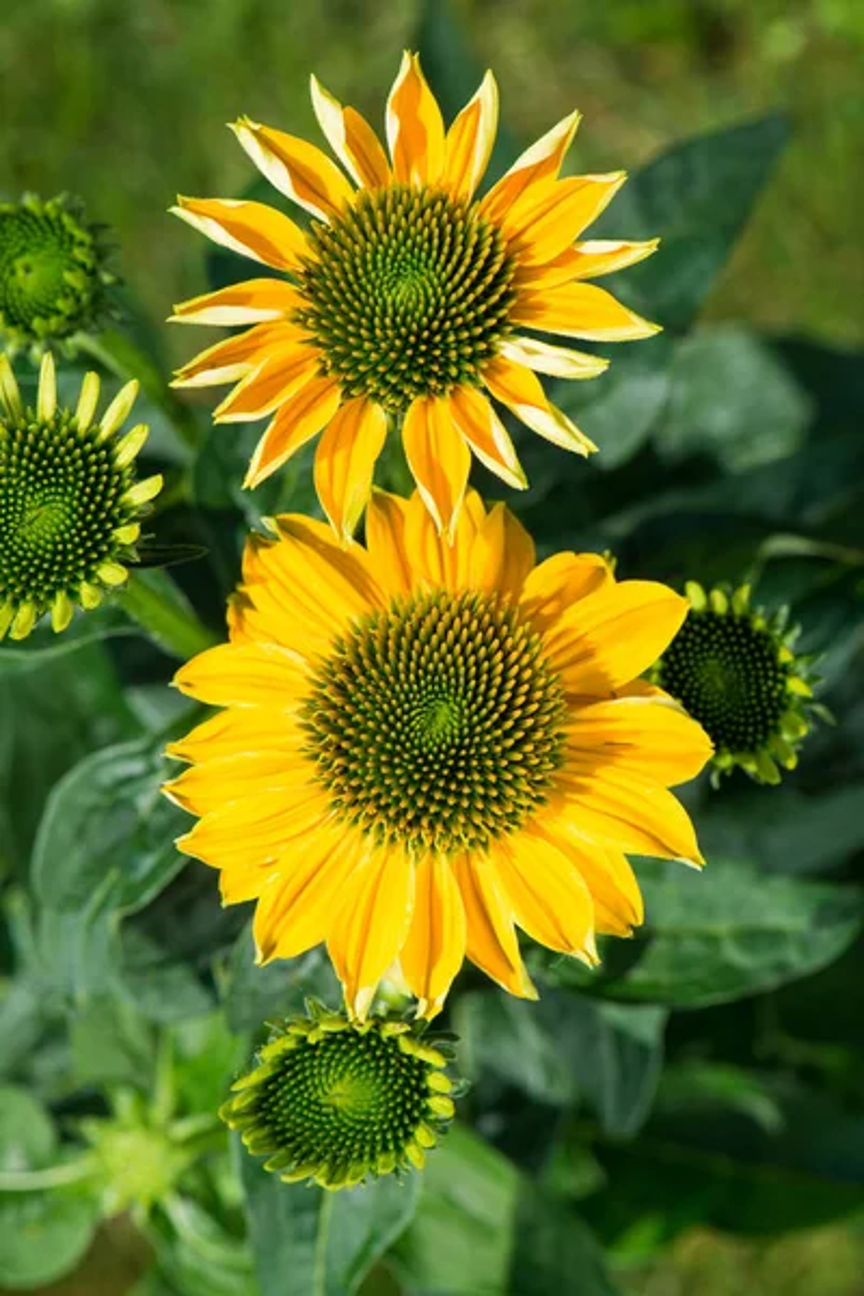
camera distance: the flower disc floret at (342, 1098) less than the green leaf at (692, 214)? yes
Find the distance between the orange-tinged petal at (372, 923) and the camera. Estimated at 36.5 cm.
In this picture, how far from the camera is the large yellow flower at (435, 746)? The depth is 36.7 cm.
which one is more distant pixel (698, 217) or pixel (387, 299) Probably pixel (698, 217).
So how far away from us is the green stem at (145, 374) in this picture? Roughly 40.2 cm.
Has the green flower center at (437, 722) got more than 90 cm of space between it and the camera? no
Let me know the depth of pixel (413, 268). Approximately 36.3 cm.
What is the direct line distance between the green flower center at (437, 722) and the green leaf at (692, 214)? Just about 13.8 cm.
